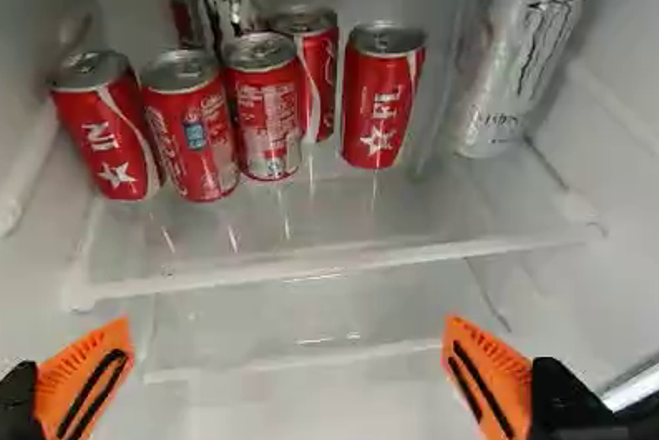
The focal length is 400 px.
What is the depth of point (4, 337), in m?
0.216
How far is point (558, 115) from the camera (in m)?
0.314
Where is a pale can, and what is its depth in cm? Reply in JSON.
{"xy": [95, 92], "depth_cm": 25.7}
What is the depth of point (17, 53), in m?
0.250
